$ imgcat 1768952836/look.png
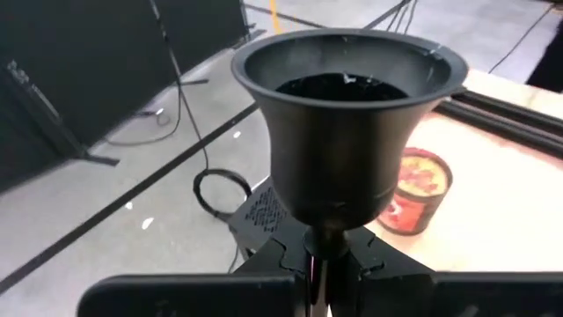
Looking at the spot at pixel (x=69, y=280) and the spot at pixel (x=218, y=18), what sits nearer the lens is the spot at pixel (x=69, y=280).
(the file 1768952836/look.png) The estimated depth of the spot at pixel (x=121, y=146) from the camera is 1.8 meters.
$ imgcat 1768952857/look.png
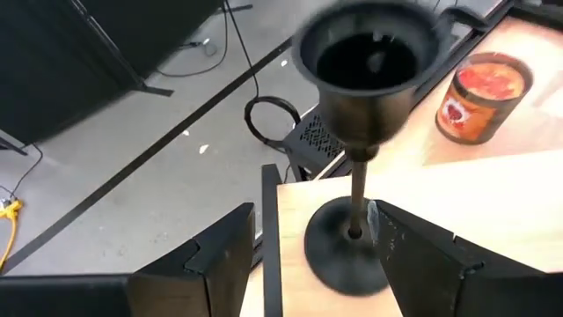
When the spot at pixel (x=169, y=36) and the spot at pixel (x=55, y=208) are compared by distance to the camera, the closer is the spot at pixel (x=55, y=208).
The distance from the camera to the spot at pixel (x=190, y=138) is 1.6 meters.
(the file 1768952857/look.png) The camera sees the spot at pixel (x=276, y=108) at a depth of 1.6 meters.
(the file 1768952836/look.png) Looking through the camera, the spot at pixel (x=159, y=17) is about 1.9 meters away.
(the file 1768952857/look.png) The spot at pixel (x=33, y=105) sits 1.7 meters from the camera.
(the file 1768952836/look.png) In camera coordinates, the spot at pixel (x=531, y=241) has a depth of 0.3 meters.
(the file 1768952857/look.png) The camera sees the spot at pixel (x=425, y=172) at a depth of 0.2 meters.
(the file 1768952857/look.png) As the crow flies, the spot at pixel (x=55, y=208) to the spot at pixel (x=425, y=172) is 1.9 meters.
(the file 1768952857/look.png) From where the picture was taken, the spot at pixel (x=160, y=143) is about 1.6 meters away.
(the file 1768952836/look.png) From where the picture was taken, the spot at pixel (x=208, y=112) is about 2.0 meters away.
